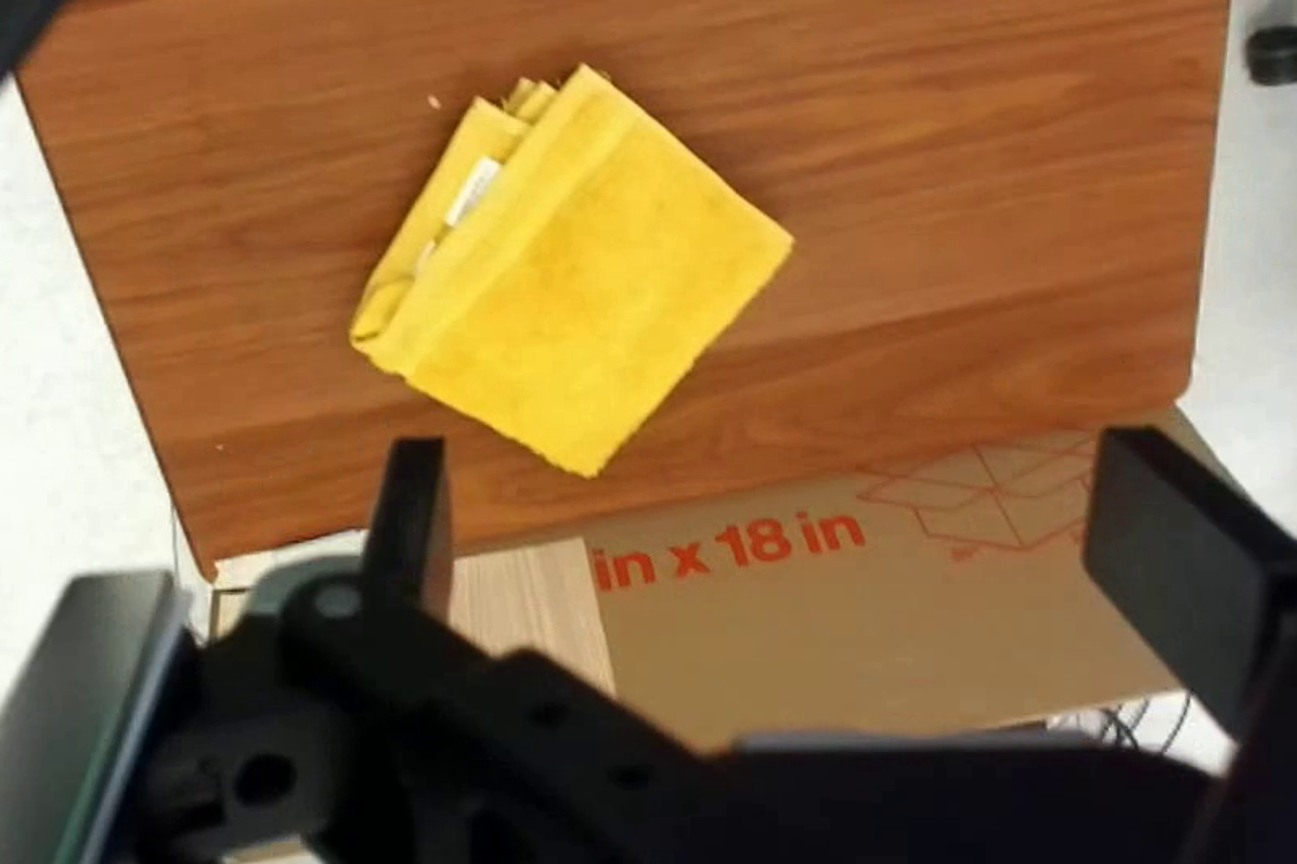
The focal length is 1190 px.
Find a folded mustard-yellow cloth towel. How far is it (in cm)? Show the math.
Location: (589, 290)
Edge pixels: (442, 403), (672, 134)
Size in the image = sqrt((672 - 442)^2 + (403 - 134)^2) = 354 px
True size: about 18.7 cm
Distance from the camera = focal length * true size / size in the image = 1190 * 18.7 / 354 = 62.9 cm
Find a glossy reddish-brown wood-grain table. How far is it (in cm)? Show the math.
Location: (180, 190)
Edge pixels: (97, 290), (1221, 76)
Size in the image = sqrt((1221 - 97)^2 + (290 - 76)^2) = 1144 px
True size: about 59.6 cm
Distance from the camera = focal length * true size / size in the image = 1190 * 59.6 / 1144 = 62.0 cm
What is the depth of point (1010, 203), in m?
0.648
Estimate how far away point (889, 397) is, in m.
0.702
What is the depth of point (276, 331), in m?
0.637
